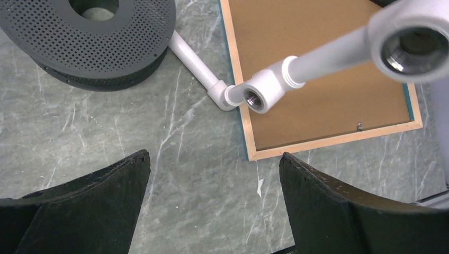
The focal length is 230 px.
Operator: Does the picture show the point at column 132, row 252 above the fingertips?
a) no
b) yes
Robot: a)
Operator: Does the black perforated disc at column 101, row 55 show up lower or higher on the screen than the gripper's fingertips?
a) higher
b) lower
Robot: a)
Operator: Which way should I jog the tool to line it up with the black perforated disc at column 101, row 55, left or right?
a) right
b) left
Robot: b)
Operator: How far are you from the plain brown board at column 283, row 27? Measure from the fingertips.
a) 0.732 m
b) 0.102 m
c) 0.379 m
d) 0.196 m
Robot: c)
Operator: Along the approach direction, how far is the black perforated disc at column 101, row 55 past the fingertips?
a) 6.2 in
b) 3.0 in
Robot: a)
